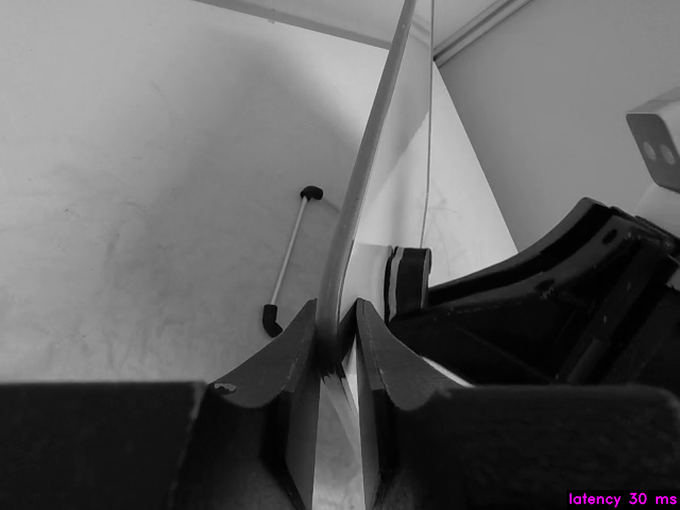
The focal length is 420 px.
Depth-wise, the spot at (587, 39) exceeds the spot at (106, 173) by 36.9 cm.
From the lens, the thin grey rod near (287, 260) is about 36.7 cm away.
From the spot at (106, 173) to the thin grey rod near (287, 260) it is 15.3 cm.
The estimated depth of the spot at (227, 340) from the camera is 30.4 cm.
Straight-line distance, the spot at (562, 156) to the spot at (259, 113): 55.2 cm.
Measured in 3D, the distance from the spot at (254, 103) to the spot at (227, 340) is 23.8 cm.
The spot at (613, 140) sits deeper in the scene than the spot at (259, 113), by 25.4 cm.
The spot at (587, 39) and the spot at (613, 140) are 16.6 cm apart.
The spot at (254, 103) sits 41.0 cm from the camera.
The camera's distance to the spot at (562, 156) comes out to 71.2 cm.
